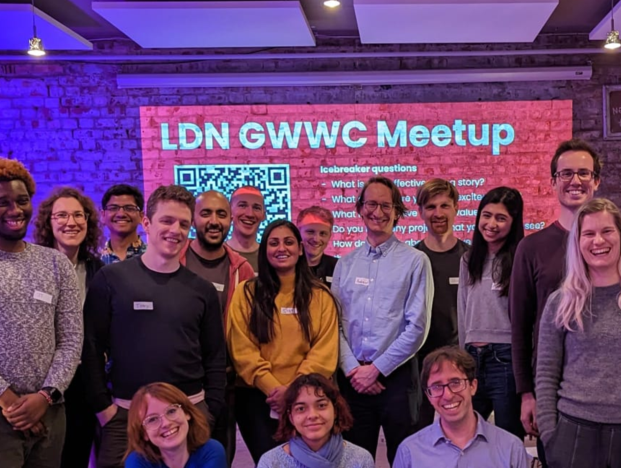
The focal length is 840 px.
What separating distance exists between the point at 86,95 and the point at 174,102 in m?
0.82

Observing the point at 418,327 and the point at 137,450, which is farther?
the point at 418,327

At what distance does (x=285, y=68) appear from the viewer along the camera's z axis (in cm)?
836

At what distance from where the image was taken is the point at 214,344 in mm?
3329

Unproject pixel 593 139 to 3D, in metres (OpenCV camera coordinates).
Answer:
(2.75, -0.91, 7.99)

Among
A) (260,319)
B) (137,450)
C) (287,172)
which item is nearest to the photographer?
(137,450)

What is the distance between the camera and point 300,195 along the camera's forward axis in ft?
27.0

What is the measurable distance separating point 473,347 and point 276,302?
898mm

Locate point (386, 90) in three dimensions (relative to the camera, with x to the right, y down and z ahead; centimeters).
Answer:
(76, -136, 829)

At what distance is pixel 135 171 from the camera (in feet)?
27.6

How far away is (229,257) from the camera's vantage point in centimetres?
419

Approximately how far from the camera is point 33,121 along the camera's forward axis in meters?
8.57

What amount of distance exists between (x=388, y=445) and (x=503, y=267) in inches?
36.2

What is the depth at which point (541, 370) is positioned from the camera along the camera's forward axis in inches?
111

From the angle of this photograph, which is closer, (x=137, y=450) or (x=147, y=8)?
(x=137, y=450)

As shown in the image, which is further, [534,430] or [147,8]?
[147,8]

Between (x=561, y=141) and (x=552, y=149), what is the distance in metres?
0.13

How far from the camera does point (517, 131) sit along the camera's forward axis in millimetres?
7957

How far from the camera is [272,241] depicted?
3.43m

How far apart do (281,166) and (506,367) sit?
5042mm

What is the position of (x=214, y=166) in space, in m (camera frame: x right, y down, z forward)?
(-0.88, -0.60, 8.24)

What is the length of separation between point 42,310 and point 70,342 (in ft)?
0.52

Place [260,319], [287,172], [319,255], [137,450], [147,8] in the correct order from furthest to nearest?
[287,172], [147,8], [319,255], [260,319], [137,450]
